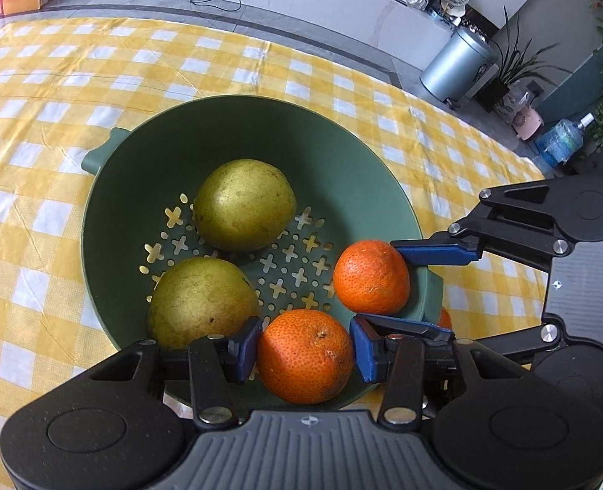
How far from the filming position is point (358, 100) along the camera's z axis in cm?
38.3

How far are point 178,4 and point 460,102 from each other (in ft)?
5.158

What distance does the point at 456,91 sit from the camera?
1.343m

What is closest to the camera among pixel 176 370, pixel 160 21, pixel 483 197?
pixel 176 370

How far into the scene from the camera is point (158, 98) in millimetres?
269

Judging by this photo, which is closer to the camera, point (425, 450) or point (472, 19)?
point (425, 450)

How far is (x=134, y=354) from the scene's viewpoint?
0.286 ft

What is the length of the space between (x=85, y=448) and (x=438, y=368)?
0.102m

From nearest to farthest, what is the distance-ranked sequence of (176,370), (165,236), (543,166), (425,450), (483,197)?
(425,450), (176,370), (483,197), (165,236), (543,166)

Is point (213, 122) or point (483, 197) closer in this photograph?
point (483, 197)

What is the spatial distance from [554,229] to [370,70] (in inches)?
56.08

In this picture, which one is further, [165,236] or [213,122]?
[165,236]

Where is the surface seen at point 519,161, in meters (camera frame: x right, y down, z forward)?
(0.466, -0.182, 0.538)

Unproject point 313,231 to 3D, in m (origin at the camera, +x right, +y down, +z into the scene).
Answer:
(0.010, -0.011, 0.262)

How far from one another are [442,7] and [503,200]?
6.014 ft

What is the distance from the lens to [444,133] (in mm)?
436

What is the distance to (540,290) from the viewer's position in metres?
0.376

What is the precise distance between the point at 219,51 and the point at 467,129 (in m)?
0.432

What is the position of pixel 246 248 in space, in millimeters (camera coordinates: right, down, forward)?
(-36, 2, 203)

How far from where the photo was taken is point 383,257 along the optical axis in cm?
16.5

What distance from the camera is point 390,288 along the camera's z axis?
161 millimetres

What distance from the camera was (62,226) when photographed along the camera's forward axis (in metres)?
0.187

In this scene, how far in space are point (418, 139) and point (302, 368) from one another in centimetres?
37.0
